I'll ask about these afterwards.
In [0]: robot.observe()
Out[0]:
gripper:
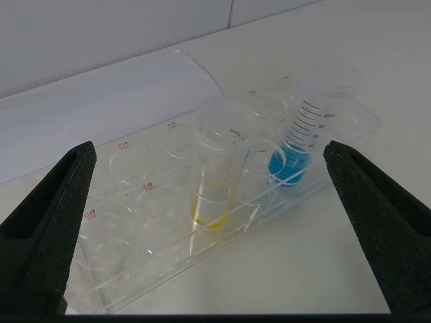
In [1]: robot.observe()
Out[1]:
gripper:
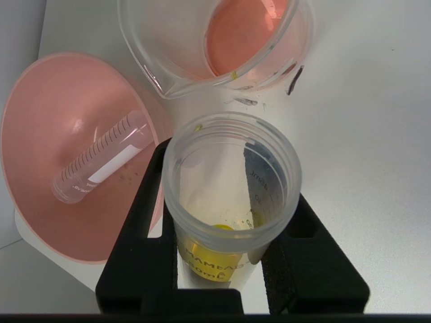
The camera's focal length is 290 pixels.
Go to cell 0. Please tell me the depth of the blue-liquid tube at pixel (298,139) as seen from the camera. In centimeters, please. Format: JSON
{"result_cm": 19.8}

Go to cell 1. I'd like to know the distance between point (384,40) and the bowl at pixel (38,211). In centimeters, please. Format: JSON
{"result_cm": 28.2}

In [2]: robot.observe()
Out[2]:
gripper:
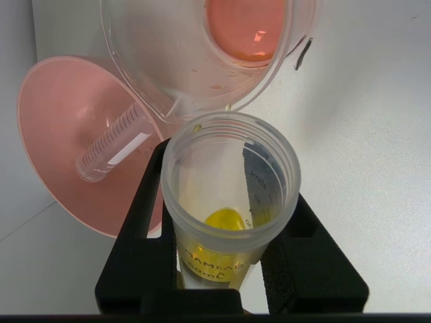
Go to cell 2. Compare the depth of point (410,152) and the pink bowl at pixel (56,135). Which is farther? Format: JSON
{"result": "pink bowl at pixel (56,135)"}

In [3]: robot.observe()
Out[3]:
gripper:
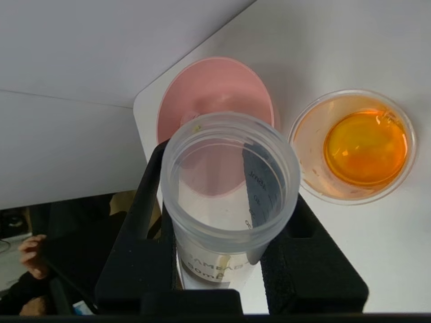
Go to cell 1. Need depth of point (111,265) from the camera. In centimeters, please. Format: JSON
{"result_cm": 6.8}

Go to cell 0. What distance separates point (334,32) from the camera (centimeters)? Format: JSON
{"result_cm": 45.3}

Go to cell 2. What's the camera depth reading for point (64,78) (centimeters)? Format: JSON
{"result_cm": 21.3}

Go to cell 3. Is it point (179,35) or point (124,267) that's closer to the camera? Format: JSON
{"result": "point (124,267)"}

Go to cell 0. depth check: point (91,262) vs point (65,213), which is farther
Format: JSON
{"result": "point (91,262)"}

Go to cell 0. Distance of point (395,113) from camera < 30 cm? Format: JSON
{"result": false}

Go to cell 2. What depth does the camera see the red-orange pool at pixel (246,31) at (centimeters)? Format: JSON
{"result_cm": 20.1}

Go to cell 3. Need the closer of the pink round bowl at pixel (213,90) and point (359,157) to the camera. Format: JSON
{"result": "point (359,157)"}

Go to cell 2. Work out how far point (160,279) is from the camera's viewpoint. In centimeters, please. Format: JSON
{"result_cm": 6.7}

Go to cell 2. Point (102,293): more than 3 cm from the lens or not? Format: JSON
{"result": true}

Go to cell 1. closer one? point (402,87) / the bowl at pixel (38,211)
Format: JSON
{"result": "point (402,87)"}

